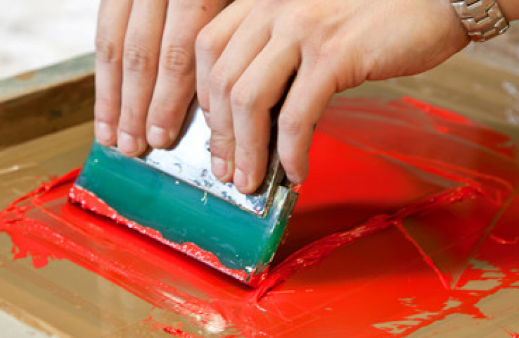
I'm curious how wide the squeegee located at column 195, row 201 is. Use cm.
Maybe 12.5 cm.

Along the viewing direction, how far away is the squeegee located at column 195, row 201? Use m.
0.745 m, roughly.

